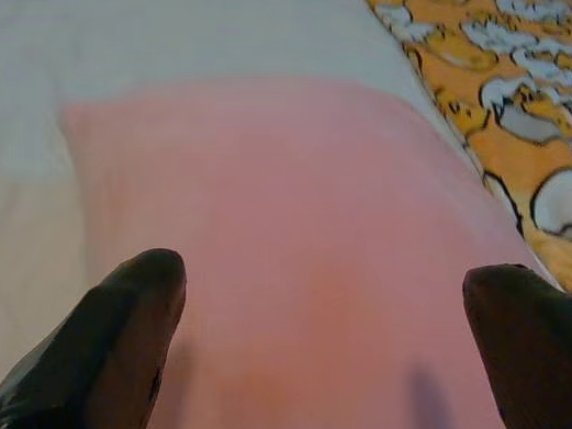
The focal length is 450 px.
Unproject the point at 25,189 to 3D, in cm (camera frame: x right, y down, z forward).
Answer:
(-20.8, -2.0, 36.0)

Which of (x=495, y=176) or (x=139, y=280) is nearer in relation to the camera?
(x=139, y=280)

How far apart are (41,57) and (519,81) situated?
643 millimetres

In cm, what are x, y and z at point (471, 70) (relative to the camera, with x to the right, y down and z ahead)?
(27.7, -21.5, 67.3)

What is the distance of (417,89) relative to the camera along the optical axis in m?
0.617

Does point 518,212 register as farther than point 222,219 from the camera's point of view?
Yes

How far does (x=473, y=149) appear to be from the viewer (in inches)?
20.09

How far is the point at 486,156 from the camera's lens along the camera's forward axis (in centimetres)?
49.9

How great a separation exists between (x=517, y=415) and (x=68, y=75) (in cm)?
53.7

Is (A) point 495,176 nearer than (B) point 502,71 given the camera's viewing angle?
Yes

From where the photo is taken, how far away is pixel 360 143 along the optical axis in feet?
0.807

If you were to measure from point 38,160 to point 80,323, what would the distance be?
14.56 inches

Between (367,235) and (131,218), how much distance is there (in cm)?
11.7

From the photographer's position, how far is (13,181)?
36.3 cm

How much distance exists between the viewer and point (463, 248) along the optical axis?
198 millimetres

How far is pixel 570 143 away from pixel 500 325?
0.563m

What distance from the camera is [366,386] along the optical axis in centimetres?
14.3

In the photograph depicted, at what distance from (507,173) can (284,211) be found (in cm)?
36.8

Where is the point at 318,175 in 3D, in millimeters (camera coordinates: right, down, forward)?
(16, -19, 220)

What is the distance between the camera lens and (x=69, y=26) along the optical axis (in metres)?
0.581

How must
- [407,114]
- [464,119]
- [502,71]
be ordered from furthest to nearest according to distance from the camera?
1. [502,71]
2. [464,119]
3. [407,114]

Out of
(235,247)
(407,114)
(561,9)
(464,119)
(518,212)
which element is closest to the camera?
(235,247)

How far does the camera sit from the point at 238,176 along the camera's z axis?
22.2 centimetres
